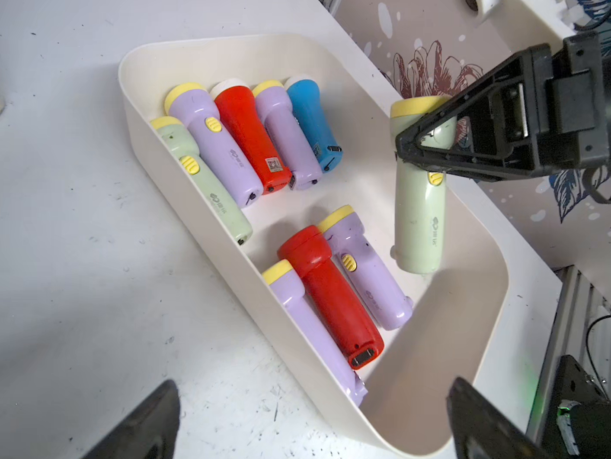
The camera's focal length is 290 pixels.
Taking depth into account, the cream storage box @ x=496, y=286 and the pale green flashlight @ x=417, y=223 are 16.5 centimeters apart.
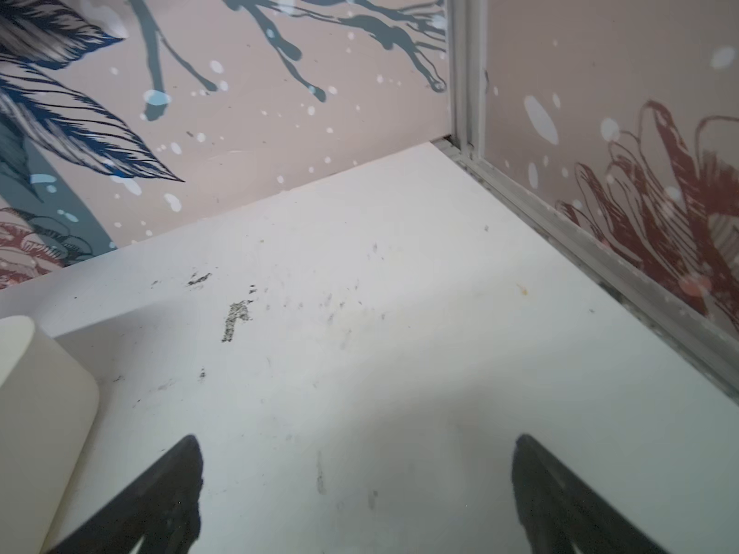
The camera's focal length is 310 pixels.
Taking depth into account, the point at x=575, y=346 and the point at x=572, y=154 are 20.5 centimeters apart.
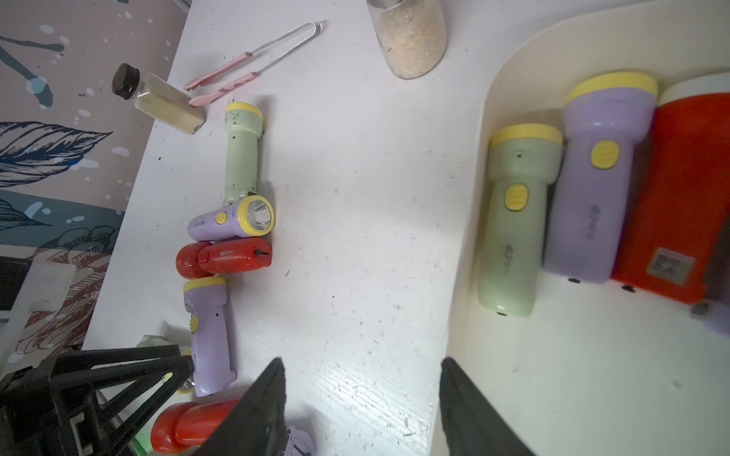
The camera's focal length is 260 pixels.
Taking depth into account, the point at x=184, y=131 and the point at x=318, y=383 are 42.1 centimeters apart.
